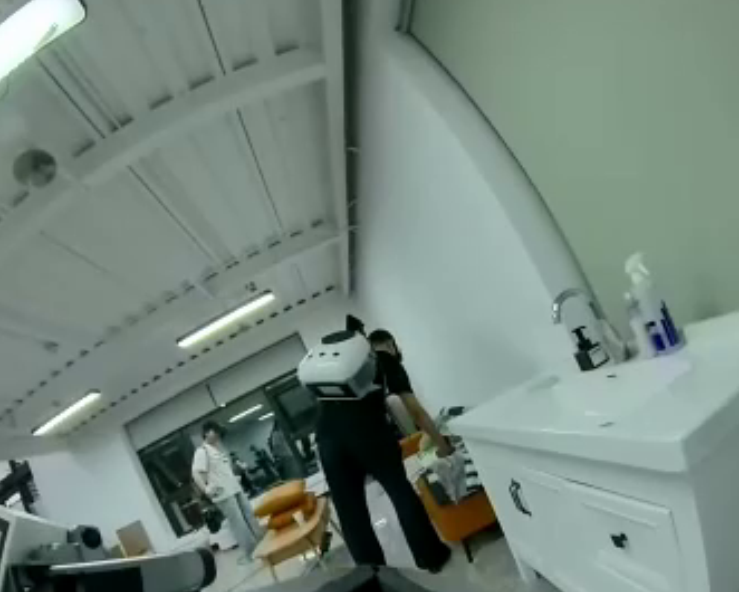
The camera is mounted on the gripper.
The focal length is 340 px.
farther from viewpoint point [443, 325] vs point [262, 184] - Point [262, 184].
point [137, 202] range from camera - 2.2 meters.
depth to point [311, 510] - 2.0 meters.
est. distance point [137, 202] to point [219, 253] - 1.1 meters.
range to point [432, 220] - 1.9 meters.
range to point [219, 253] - 3.2 meters.
